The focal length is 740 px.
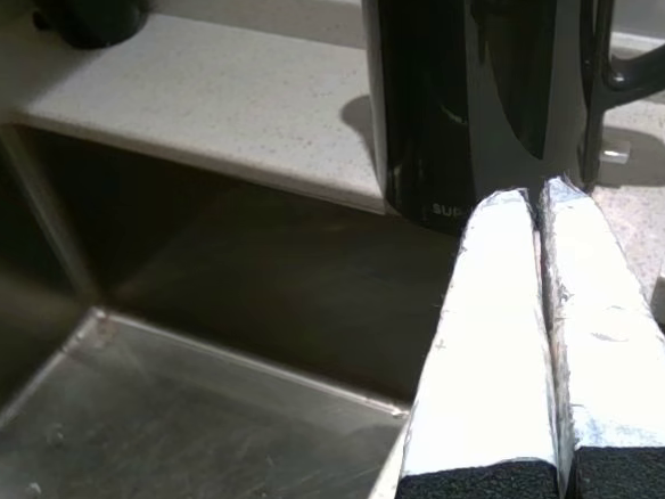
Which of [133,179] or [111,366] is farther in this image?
[111,366]

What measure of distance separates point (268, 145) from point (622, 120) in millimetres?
253

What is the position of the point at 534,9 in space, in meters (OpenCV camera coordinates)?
(0.097, -0.116, 0.348)

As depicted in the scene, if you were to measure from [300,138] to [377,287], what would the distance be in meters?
0.12

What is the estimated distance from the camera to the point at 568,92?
0.39 meters

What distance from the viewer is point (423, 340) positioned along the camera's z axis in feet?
1.84

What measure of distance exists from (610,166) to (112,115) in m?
0.36

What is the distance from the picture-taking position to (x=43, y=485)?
61.8cm

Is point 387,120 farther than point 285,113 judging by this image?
No

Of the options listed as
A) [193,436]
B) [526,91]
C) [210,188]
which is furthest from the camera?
[193,436]

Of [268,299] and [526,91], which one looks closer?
[526,91]

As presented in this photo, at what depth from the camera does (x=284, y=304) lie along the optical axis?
605 millimetres

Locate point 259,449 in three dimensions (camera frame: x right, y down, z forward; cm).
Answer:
(-5.7, 16.1, 61.3)

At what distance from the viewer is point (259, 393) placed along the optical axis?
2.132 feet

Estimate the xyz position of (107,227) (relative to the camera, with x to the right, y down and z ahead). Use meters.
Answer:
(-0.180, -0.018, 0.647)

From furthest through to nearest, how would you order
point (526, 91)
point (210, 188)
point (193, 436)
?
point (193, 436)
point (210, 188)
point (526, 91)

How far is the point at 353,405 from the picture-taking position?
0.63 meters

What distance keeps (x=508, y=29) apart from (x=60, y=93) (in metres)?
0.39

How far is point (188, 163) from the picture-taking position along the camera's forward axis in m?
0.55

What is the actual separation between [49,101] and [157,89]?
0.08m

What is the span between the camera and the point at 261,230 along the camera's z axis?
0.56 metres

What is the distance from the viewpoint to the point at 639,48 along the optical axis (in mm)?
501

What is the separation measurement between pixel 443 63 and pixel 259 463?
36.8 centimetres
